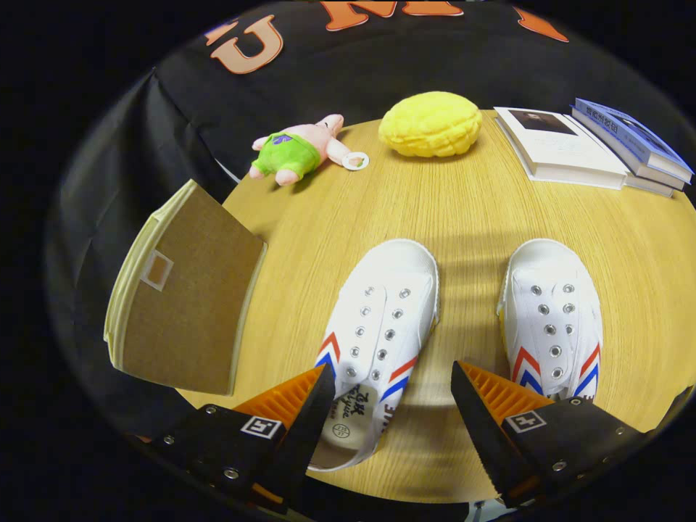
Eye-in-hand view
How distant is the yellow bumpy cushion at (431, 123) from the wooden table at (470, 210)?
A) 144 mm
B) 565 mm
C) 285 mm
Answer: A
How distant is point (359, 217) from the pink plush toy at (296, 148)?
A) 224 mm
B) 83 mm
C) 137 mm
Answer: A
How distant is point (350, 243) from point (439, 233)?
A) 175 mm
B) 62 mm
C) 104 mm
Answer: C
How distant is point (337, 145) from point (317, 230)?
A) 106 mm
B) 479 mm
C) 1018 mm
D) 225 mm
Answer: D
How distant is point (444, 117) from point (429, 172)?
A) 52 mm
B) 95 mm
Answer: B
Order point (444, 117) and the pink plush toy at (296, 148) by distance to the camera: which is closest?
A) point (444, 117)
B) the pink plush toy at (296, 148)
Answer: A
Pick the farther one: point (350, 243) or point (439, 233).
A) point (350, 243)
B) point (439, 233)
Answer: A
